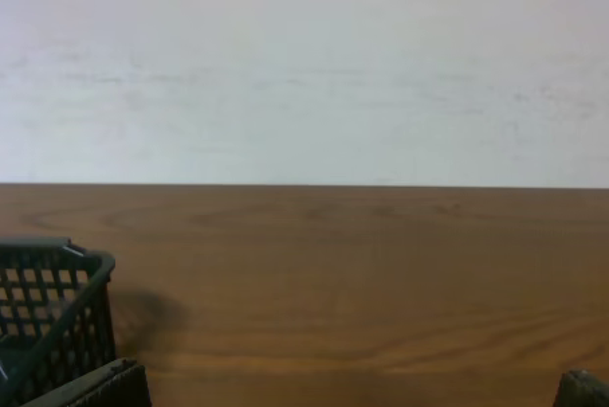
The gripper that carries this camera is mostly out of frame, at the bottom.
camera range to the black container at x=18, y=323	0.315 m
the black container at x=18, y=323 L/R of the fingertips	Left
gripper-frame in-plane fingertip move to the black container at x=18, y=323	Left: 0.242 m, down: 0.115 m
